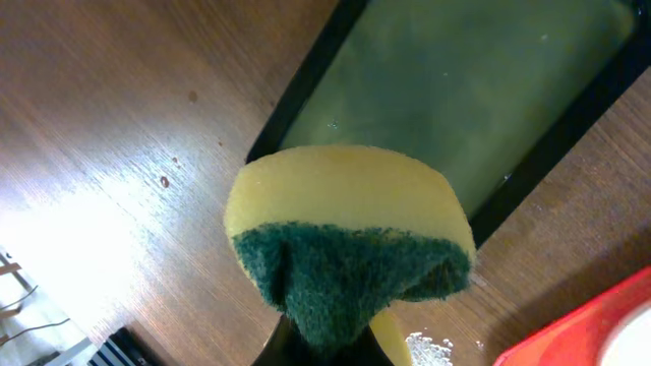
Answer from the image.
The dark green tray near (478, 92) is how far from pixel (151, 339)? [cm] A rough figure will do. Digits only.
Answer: 44
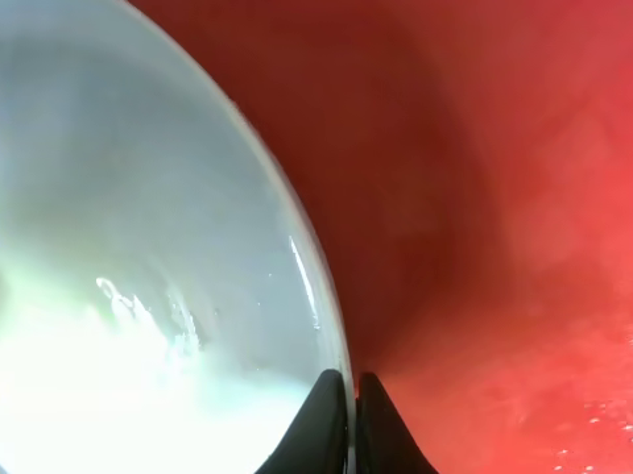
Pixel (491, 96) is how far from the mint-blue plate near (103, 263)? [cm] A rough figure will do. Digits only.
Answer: 10
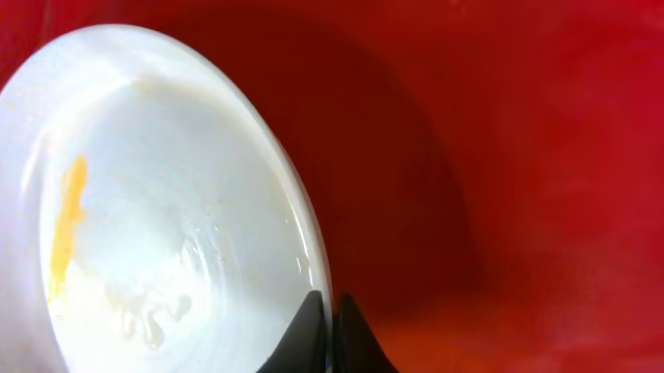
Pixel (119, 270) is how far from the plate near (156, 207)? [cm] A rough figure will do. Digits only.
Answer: 3
